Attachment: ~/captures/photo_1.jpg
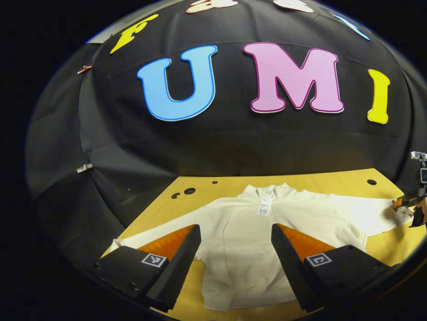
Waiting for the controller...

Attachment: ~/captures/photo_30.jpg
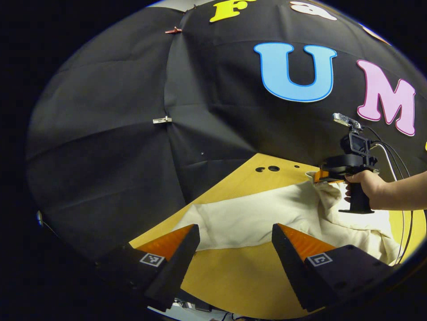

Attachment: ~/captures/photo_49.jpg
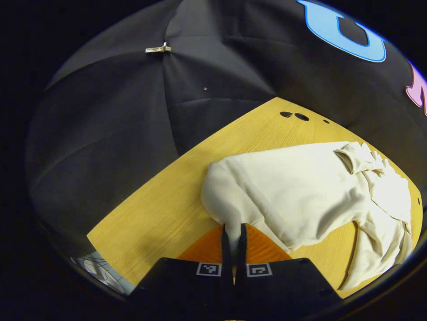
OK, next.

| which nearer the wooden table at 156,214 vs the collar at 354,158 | the wooden table |
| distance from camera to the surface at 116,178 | 0.459 m |
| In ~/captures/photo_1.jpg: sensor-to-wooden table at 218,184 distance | 0.604 m |
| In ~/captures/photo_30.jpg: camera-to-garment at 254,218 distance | 0.331 m |
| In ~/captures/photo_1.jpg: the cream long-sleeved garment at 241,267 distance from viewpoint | 0.222 m |
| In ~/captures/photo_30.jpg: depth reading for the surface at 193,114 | 0.692 m |
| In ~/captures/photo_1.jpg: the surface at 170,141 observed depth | 0.594 m |
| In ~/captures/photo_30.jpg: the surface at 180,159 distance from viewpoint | 0.731 m |
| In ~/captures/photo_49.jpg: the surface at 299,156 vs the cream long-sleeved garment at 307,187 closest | the cream long-sleeved garment at 307,187 |
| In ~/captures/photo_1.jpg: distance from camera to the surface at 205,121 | 0.504 m |
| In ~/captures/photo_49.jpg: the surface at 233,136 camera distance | 0.307 m |
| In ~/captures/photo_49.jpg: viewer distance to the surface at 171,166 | 0.239 m |
